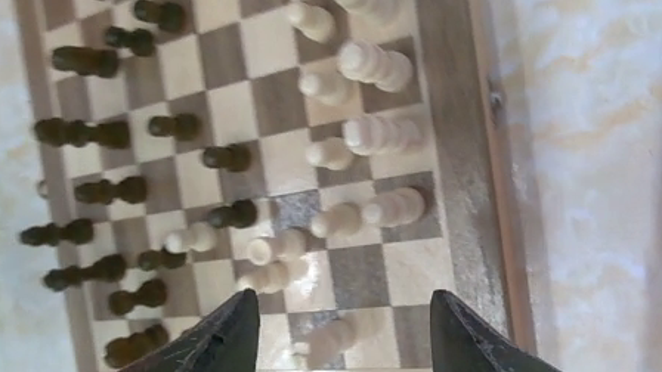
Q1. To tow the dark pawn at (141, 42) toward the nearer side edge of the picture, do you pull it right?
A1. no

Q2. Which side of the dark pawn is its far side from the gripper, left or right, as the camera sees it?
A2. left

Q3. If the board at (229, 70) were pushed sideways toward the image's middle, would it go left or right?
A3. right

